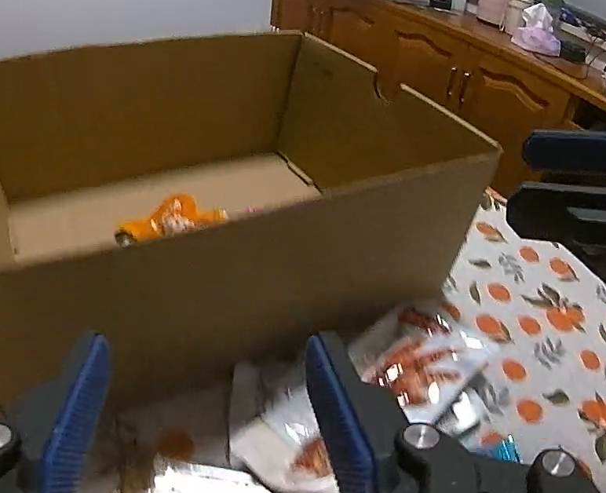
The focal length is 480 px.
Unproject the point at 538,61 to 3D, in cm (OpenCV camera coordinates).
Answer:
(72.7, -52.2, 124.2)

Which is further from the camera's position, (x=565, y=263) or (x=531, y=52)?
(x=531, y=52)

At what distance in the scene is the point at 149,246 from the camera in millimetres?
168

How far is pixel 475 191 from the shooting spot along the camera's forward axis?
0.941 feet

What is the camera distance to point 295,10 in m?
2.045

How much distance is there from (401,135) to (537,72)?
1158 mm

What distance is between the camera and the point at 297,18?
205.4 cm

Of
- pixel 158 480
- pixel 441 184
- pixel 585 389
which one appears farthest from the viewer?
pixel 585 389

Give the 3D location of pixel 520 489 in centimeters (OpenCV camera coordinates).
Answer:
(4.2, 4.4, 7.4)

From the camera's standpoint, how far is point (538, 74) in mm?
1236

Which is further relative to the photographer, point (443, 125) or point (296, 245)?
point (443, 125)

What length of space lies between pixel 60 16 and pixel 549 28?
1856 mm

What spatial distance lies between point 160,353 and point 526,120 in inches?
55.22

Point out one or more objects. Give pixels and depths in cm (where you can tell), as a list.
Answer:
- wooden cabinet [449, 74]: 150.4 cm
- orange chicken-feet packet [174, 219]
- open cardboard box [213, 301]: 21.1 cm

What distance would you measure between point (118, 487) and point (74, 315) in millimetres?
98

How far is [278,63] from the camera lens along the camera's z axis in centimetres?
42.2

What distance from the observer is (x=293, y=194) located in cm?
42.5

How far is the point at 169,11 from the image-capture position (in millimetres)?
1916
